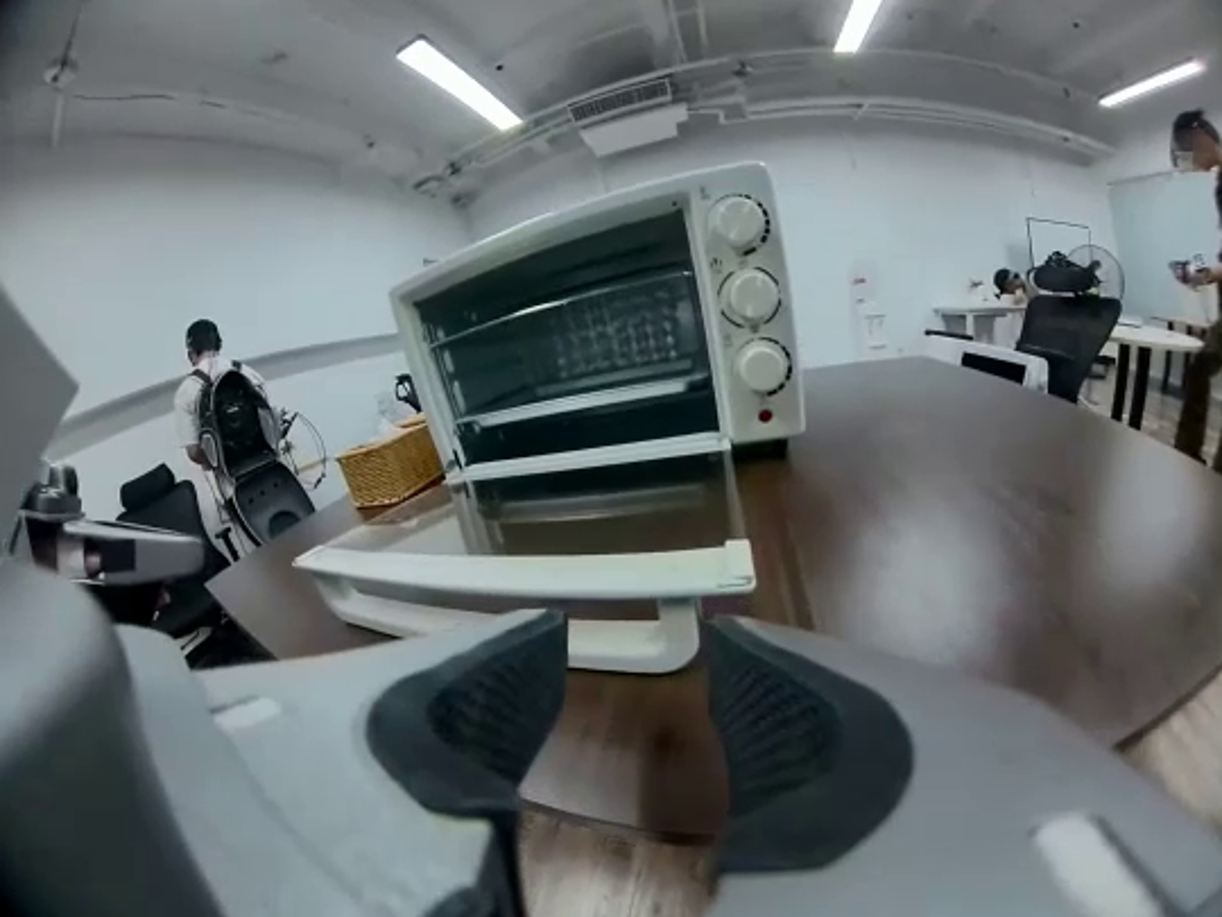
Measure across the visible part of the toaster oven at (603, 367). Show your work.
True span ≈ 24.9 cm
Edges: (576, 208), (620, 462)
Apparent span = √((620 - 576)² + (462 - 208)²) = 258 px
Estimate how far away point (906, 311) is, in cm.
290.1
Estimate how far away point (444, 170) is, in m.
2.555
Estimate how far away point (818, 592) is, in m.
0.162
